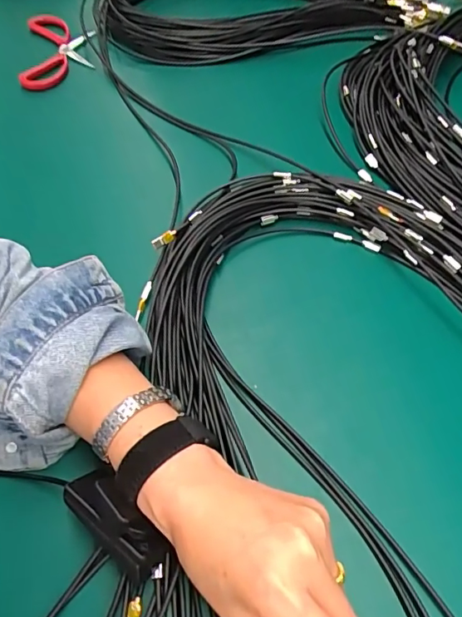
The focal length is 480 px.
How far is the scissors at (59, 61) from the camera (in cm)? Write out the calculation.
Edge pixels: (46, 14), (46, 90)
Real span across the view ≈ 10.1 cm
Span in pixels = 90 - 14 = 76 px
Depth = focal length × real span / span in pixels = 480 × 10.1 / 76 = 63.8 cm
